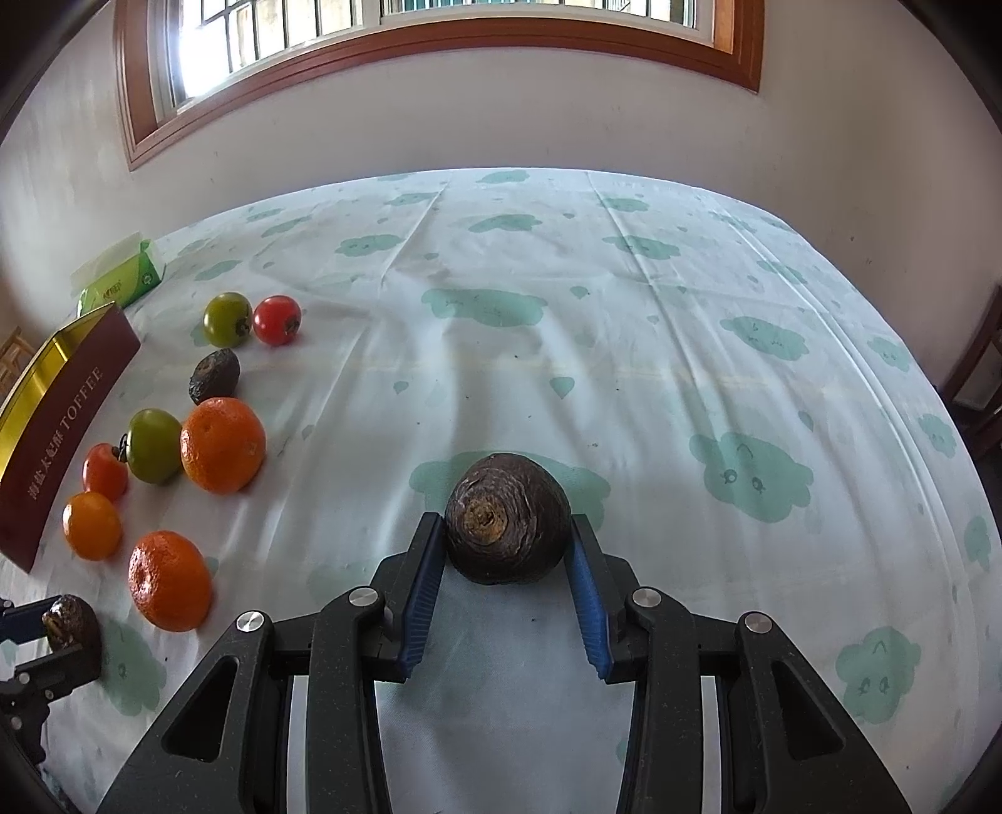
[INFO] width of the dark fruit at (506, 510): 3.7cm
[INFO] lens-to-green tomato at (227, 312) distance: 18.8cm
[INFO] the dark fruit at (506, 510) to the green tomato at (227, 312) dist: 21.2cm
[INFO] the dark fruit at (506, 510) camera distance: 10.6cm
